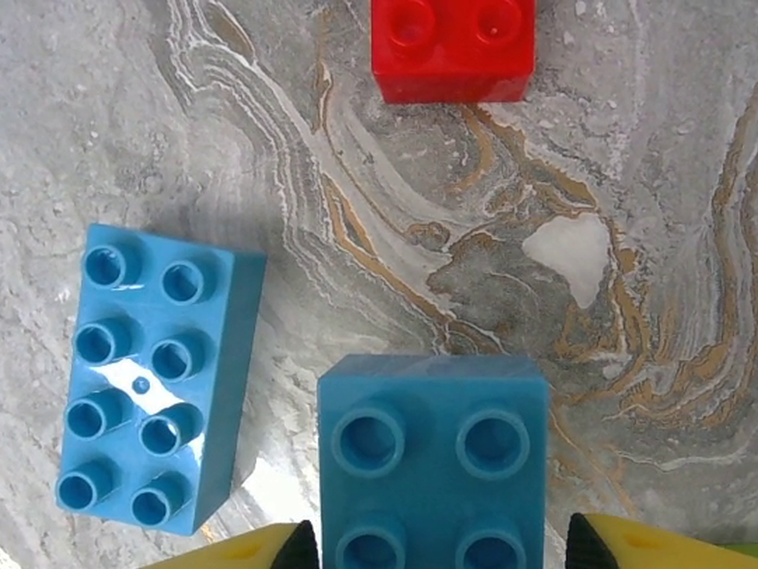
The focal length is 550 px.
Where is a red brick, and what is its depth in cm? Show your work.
Pixel: (450, 48)
Edge pixels: (371, 51), (534, 51)
Size in the image = 534 - 371 = 163 px
Actual size ≈ 3.1 cm
Depth = focal length × actual size / size in the image = 550 × 3.1 / 163 = 10.5 cm
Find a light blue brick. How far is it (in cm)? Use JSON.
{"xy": [154, 380], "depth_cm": 11.6}
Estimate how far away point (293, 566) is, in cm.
8.2
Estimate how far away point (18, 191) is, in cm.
13.1
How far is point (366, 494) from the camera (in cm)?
7.4
